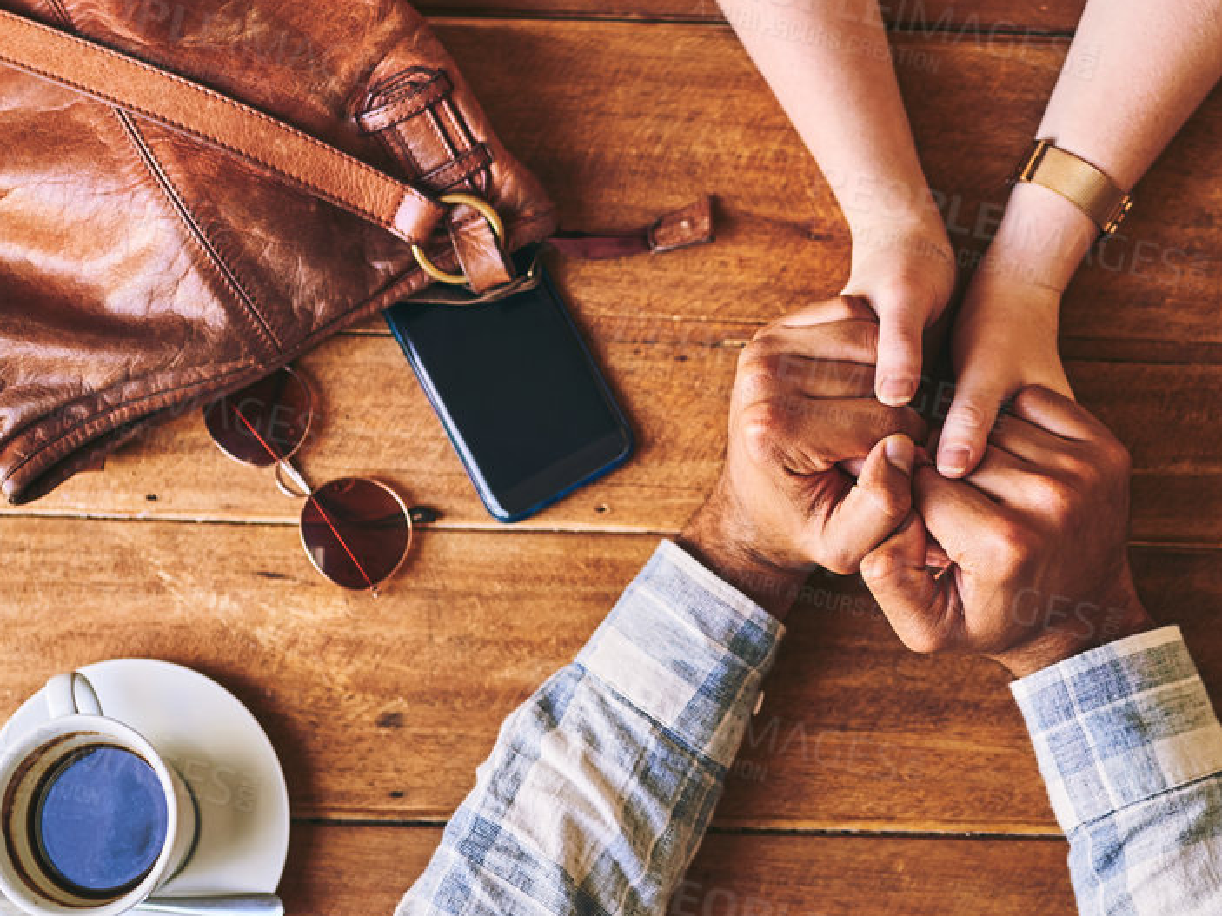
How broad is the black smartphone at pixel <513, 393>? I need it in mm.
About 70 millimeters across.
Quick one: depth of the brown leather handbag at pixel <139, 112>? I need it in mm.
Approximately 745 millimeters.
